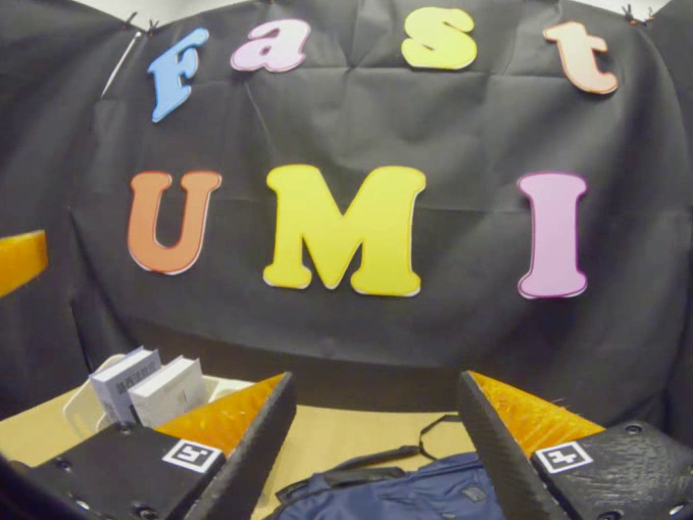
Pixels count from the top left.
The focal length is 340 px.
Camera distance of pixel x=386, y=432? 27.0 in
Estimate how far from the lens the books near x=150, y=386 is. 15.1 in
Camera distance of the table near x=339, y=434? 26.8 in
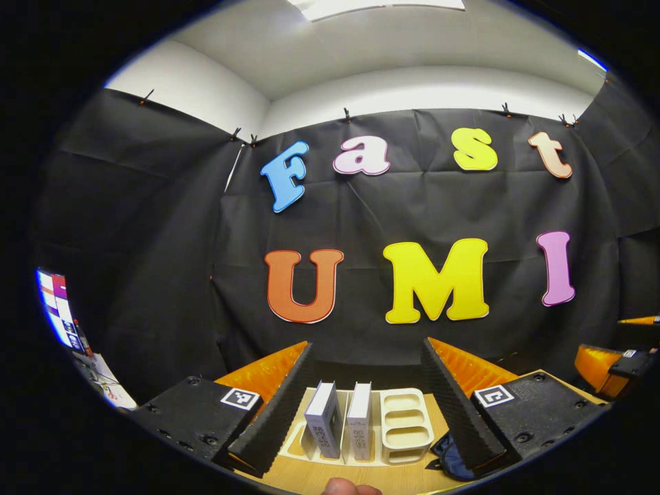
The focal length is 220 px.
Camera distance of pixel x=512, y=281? 19.9 in
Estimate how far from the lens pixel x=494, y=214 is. 22.3 in
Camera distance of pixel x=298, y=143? 34.7 in
